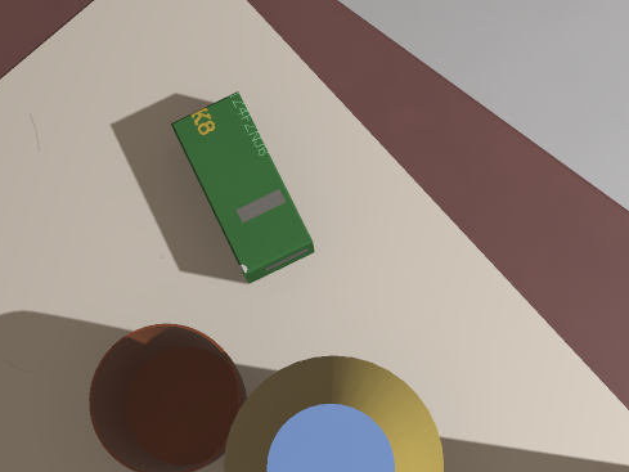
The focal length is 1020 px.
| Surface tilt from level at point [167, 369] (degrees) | 0 |
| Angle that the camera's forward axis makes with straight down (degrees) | 12 |
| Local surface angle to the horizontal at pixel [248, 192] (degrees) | 0 |
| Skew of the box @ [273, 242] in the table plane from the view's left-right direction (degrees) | 64 |
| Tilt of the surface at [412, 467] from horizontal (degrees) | 60 |
